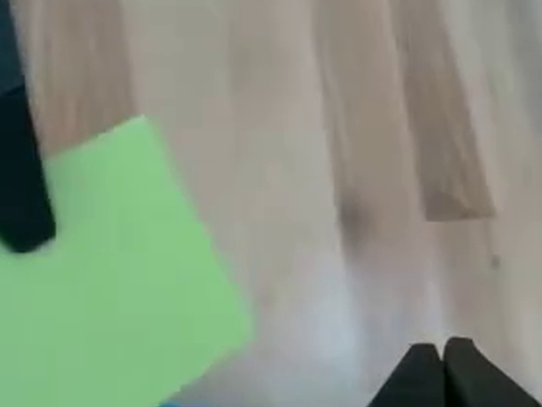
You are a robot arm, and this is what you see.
**Question:** How far from the camera would you say point (298, 130) is (millimeters)?
**Answer:** 313

**Question:** Where along the depth axis is point (458, 298), counting from the camera (millimeters)?
**Answer:** 296

**Question:** How far into the scene is point (228, 166), counting from the camera (millimeters)?
**Answer:** 304

**Question:** Between point (382, 232) and point (298, 130), how far is it (millimeters)?
**Answer:** 65

**Question:** Depth estimate for point (184, 68), please. (Unit: millimeters)
**Answer:** 317

**Question:** Tell me the distance from the viewpoint to point (382, 232). (Unit: millimeters)
**Answer:** 302

**Question:** What distance is point (267, 54) from the camera at (millimeters)?
**Answer:** 324

